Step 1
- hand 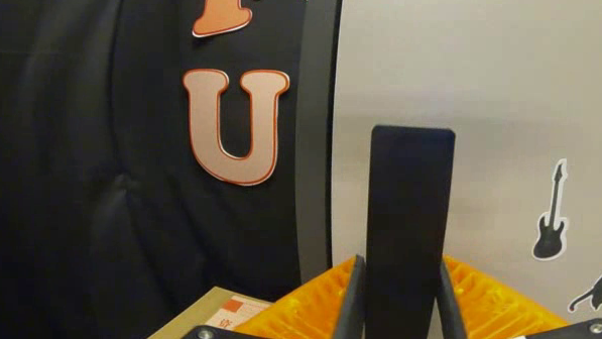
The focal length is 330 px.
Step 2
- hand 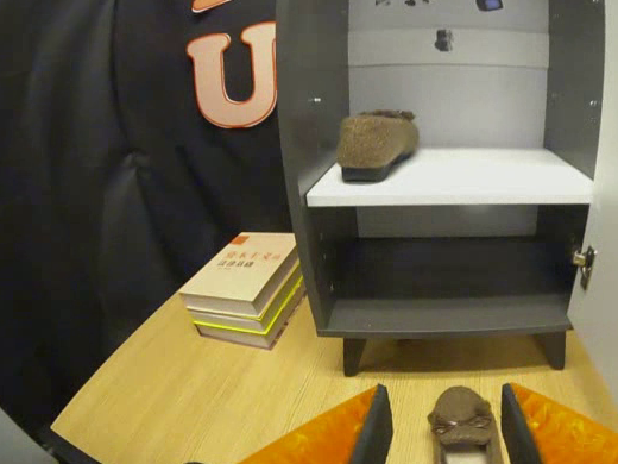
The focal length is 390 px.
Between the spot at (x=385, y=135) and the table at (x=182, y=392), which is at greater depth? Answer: The table at (x=182, y=392)
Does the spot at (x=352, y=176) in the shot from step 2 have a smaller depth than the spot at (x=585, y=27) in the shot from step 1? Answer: No
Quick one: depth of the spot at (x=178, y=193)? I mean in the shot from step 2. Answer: 1.103 m
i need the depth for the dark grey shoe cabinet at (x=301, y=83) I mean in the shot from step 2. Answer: 0.407 m
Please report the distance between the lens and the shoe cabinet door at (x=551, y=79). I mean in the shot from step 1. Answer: 0.113 m
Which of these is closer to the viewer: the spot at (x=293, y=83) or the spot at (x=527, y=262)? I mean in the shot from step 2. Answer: The spot at (x=293, y=83)
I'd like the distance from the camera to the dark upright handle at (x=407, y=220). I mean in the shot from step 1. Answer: 0.117 m
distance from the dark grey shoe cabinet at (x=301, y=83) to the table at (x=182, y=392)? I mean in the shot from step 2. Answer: 0.534 m
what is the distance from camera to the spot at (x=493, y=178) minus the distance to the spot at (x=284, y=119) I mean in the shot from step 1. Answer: -0.548 m
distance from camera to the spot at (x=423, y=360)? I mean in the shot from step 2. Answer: 0.530 m
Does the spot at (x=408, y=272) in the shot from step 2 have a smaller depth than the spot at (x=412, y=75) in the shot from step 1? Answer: No
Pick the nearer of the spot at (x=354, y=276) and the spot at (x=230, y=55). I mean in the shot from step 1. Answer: The spot at (x=354, y=276)
